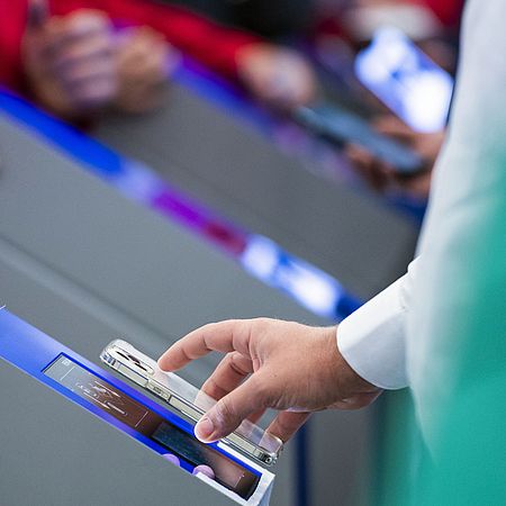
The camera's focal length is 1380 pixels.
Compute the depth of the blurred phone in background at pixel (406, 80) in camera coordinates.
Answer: 174.4 centimeters.
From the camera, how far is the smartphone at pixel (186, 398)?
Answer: 91.3 centimeters.
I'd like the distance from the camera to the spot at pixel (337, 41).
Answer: 211.7 centimeters.
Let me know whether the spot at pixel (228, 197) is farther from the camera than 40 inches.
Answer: Yes.
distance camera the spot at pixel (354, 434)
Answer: 113.7 centimeters.
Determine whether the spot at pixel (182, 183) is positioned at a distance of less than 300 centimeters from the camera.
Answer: Yes.
